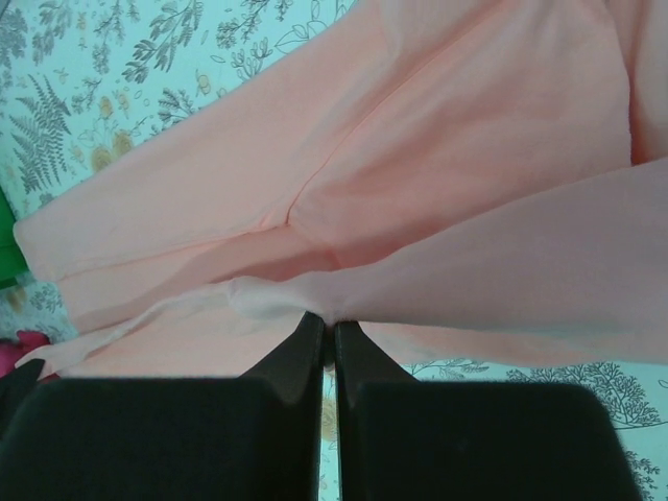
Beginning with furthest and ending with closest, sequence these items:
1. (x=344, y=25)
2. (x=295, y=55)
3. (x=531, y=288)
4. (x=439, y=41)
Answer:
(x=295, y=55), (x=344, y=25), (x=439, y=41), (x=531, y=288)

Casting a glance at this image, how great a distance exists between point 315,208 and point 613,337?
0.187m

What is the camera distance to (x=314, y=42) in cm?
25.0

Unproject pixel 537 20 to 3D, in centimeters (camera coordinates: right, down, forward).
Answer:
(9.6, -11.2, 19.3)

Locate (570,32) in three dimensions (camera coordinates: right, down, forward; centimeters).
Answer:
(10.9, -10.3, 18.8)

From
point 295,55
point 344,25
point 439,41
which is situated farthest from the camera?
point 295,55

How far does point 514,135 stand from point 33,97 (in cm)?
46.3

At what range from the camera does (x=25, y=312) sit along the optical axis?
0.588 meters

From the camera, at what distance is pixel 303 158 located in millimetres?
279

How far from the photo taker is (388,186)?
0.255 metres

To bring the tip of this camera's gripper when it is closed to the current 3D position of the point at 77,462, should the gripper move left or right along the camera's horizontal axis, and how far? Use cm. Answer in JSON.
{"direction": "left", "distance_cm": 1.7}

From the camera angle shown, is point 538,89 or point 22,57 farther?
point 22,57

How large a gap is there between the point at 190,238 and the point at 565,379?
302mm

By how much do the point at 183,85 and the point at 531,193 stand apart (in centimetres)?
26.1

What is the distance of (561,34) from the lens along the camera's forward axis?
19.0 cm

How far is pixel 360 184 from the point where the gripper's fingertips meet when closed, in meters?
0.133

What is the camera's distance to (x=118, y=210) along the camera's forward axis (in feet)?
1.296

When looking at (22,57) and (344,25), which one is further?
(22,57)

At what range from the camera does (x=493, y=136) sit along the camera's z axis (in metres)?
0.217

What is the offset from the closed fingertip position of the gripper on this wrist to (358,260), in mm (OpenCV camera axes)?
(18, -16, 131)

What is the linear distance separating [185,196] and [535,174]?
26.7 centimetres

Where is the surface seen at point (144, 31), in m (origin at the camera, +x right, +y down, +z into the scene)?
(-0.148, -0.175, 0.317)

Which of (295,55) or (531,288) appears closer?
(531,288)

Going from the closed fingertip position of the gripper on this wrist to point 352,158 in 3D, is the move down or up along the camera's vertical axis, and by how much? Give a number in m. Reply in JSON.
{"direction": "up", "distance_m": 0.081}

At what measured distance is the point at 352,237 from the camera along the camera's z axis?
0.277 m

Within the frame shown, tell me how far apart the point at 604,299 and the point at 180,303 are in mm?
340

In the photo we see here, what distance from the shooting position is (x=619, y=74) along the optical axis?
0.184m
